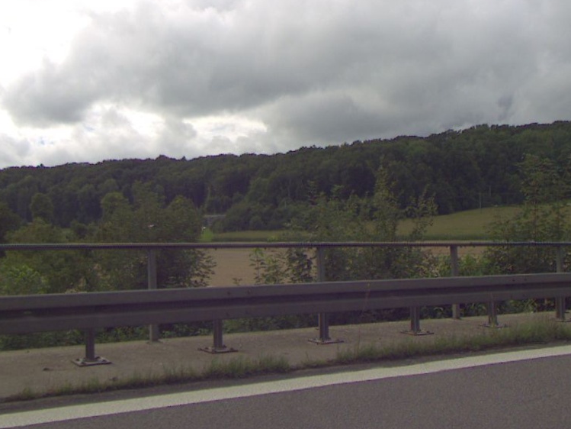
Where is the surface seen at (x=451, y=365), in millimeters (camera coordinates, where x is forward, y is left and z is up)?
(7074, -1518, -1333)

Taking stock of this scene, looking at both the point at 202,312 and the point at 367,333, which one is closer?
the point at 202,312

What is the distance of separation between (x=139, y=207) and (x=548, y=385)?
1315cm

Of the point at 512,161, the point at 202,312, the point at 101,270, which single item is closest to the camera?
the point at 202,312

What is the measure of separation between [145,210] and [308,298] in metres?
11.8

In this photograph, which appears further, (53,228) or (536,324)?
(53,228)

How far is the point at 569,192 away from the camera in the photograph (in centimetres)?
1548

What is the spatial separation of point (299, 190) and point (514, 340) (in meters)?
7.40

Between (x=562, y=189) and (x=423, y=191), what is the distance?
276 cm

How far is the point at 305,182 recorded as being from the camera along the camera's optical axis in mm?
15292

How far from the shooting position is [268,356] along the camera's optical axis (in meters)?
6.81

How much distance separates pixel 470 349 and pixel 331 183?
26.1 ft

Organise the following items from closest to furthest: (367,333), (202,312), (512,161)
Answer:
(202,312) < (367,333) < (512,161)

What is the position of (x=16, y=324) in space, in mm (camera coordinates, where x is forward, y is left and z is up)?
(5962, 2192, -862)

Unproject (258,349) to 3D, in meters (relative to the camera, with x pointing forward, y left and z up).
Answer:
(7.26, 0.27, -1.26)

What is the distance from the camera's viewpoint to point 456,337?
808cm

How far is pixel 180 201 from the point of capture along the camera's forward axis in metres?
18.7

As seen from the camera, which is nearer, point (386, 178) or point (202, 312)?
point (202, 312)

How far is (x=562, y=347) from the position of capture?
26.6 ft

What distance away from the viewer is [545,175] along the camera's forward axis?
15695mm

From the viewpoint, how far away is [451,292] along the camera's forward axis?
348 inches

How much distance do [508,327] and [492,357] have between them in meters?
1.24

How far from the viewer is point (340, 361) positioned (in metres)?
7.11
